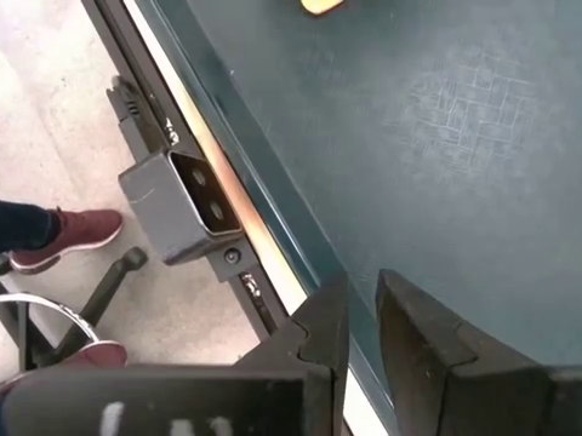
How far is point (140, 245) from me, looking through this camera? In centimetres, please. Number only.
98.7
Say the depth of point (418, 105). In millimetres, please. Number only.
194
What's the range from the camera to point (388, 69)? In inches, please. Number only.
7.7
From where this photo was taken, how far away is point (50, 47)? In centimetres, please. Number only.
104.0
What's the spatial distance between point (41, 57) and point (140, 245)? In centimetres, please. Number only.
54.6
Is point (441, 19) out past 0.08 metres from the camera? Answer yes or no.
Yes.
